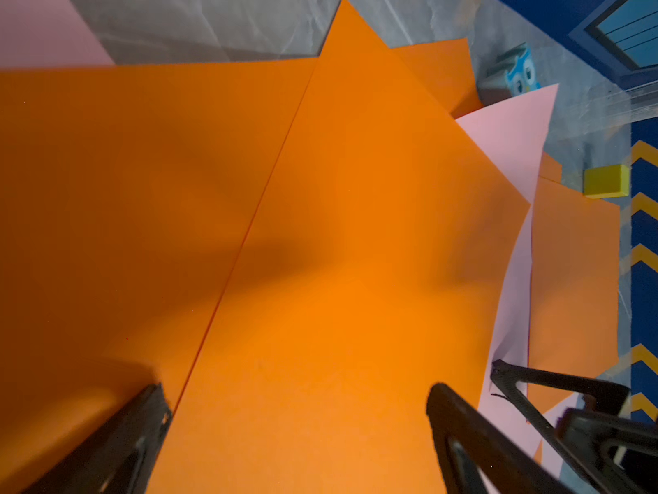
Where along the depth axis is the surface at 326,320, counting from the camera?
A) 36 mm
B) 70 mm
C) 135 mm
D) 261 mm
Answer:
C
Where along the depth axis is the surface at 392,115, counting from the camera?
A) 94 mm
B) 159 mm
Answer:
B
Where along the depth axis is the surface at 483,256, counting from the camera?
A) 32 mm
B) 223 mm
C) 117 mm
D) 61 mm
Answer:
B
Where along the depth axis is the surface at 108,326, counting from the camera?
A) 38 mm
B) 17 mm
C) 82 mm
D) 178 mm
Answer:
C
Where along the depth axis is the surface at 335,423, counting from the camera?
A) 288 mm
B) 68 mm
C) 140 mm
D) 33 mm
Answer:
C
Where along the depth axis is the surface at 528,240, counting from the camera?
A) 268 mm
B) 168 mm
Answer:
A
